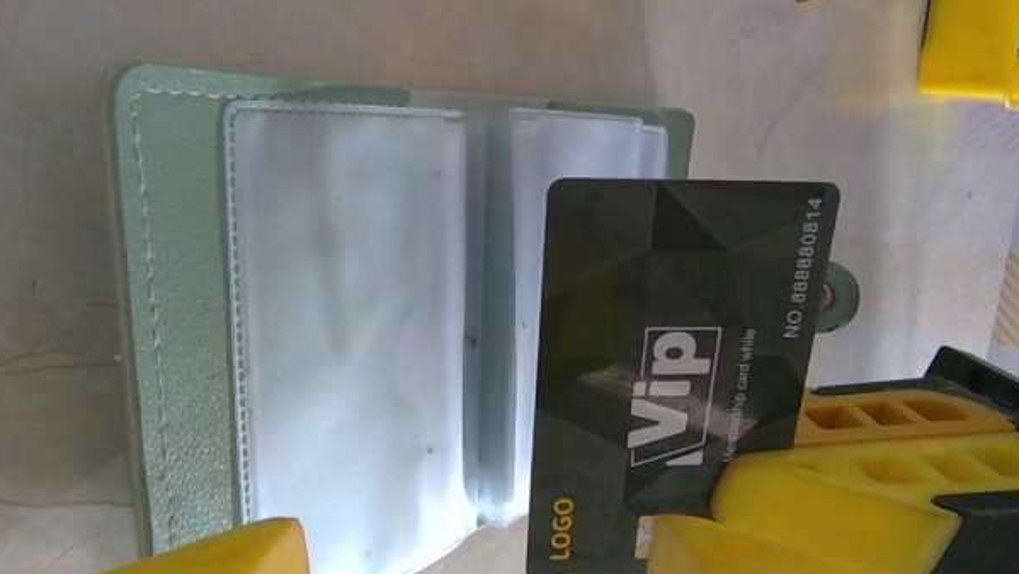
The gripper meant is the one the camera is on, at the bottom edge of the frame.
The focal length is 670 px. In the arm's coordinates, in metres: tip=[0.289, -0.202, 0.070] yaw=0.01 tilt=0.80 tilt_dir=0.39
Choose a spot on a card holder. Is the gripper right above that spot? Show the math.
Card holder: pixel (177, 315)
Spot straight below the gripper: (314, 461)
Offset right in the picture ≈ -0.022 m
Offset up in the picture ≈ 0.031 m
Picture right, in the arm's axes = (cos(yaw), sin(yaw)) = (cos(0.01), sin(0.01)) = (1.000, 0.010)
Picture up, in the arm's axes = (-sin(yaw), cos(yaw)) = (-0.010, 1.000)
Move = offset right * picture right + offset up * picture up = -0.022 * (1.000, 0.010) + 0.031 * (-0.010, 1.000) = (-0.022, 0.031) m
Target = tip + move = (0.289, -0.202) + (-0.022, 0.031) = (0.267, -0.171) m
Distance to move = sqrt((-0.022)^2 + 0.031^2) = 0.038 m
Lined up (within 0.02 m)? 0.038 >= 0.02, so no
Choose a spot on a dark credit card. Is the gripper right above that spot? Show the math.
Dark credit card: pixel (669, 332)
Spot straight below the gripper: (314, 461)
Offset right in the picture ≈ 0.051 m
Offset up in the picture ≈ 0.022 m
Picture right, in the arm's axes = (cos(yaw), sin(yaw)) = (cos(0.01), sin(0.01)) = (1.000, 0.010)
Picture up, in the arm's axes = (-sin(yaw), cos(yaw)) = (-0.010, 1.000)
Move = offset right * picture right + offset up * picture up = 0.051 * (1.000, 0.010) + 0.022 * (-0.010, 1.000) = (0.051, 0.023) m
Target = tip + move = (0.289, -0.202) + (0.051, 0.023) = (0.340, -0.179) m
Distance to move = sqrt(0.051^2 + 0.023^2) = 0.056 m
Lined up (within 0.02 m)? 0.056 >= 0.02, so no
